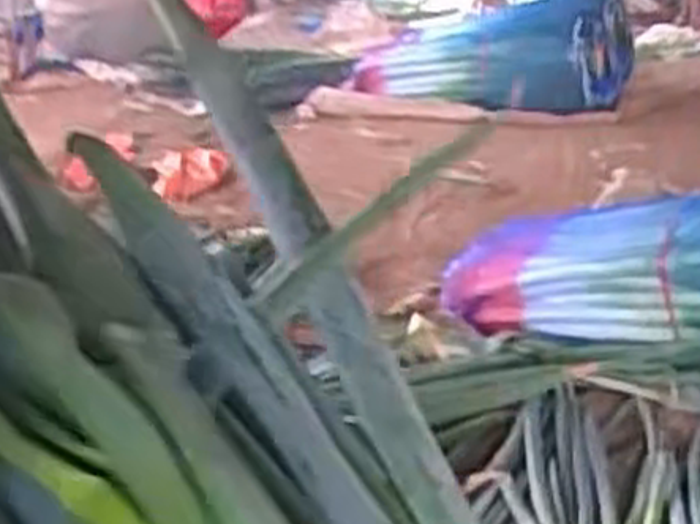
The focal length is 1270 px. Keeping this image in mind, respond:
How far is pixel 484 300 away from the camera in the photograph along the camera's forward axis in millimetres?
1808

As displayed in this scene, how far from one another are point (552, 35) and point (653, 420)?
1.351 meters

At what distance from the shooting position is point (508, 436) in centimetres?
152.7

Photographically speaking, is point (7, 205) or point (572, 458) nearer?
point (7, 205)

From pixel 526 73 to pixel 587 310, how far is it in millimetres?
1177

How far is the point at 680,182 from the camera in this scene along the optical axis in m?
2.382

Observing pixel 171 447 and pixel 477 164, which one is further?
pixel 477 164

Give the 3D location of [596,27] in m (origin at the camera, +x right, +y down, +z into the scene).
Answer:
(0.518, -0.493, 2.648)

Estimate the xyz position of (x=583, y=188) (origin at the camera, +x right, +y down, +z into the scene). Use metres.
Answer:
(0.469, -0.147, 2.518)

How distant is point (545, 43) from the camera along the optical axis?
2.727 meters

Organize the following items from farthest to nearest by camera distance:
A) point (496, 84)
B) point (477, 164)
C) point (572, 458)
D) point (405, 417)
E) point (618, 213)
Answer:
point (496, 84)
point (477, 164)
point (618, 213)
point (572, 458)
point (405, 417)

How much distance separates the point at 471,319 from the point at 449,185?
1.756ft

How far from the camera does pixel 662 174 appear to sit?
2.400 metres

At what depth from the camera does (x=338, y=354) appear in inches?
22.38

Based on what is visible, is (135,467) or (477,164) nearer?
(135,467)

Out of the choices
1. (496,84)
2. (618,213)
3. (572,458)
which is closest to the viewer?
(572,458)

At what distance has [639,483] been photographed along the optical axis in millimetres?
1433

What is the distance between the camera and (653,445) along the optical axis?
1495 millimetres

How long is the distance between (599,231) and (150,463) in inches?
55.88

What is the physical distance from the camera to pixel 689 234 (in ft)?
5.486

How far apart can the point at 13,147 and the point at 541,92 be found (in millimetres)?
2358

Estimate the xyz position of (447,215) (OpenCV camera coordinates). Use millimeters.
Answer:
(179, -85, 2303)

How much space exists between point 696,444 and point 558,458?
0.544ft
